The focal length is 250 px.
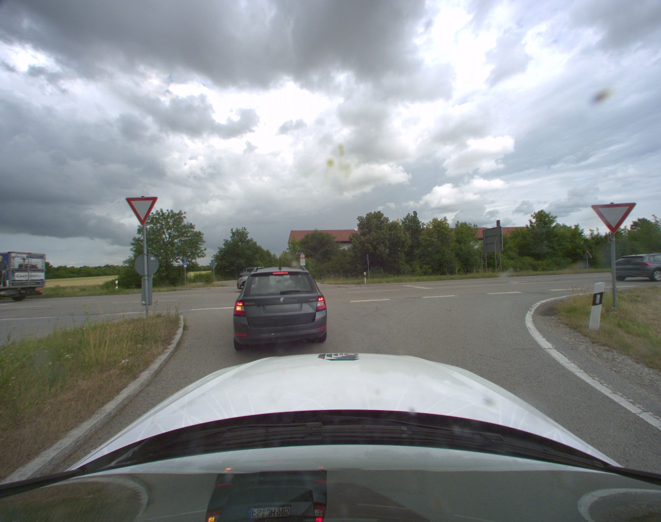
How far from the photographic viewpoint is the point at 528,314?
6461mm

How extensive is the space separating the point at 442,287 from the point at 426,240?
1895cm

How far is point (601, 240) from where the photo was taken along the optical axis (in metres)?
33.8

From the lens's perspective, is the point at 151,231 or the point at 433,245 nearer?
the point at 151,231

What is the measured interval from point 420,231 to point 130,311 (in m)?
35.5

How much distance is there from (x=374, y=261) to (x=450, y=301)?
74.5 feet

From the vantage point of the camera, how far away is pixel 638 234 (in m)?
36.9

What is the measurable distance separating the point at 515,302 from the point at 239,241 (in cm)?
4130

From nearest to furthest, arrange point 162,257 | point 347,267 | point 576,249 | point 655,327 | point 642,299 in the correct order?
point 655,327 → point 642,299 → point 162,257 → point 347,267 → point 576,249

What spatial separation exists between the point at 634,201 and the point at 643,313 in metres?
2.76

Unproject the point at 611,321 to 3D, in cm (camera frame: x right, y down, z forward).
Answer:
(572, 126, 512)

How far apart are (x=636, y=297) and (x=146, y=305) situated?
18878mm

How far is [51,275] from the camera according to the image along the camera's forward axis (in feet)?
55.6

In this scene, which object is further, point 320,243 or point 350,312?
point 320,243

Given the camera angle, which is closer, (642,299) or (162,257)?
(642,299)

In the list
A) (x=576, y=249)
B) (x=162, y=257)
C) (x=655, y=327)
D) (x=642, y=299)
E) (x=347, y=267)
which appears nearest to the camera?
(x=655, y=327)

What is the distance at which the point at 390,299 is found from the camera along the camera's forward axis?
978 centimetres

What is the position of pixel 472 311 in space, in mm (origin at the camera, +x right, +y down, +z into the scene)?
(3929, 1467, 7097)

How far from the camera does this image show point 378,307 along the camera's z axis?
8.27m

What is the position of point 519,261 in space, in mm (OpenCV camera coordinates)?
(23578, 252, 31588)

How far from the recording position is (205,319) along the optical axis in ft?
23.5

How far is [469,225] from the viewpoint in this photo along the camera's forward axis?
38417 millimetres

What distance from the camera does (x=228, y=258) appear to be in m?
42.3
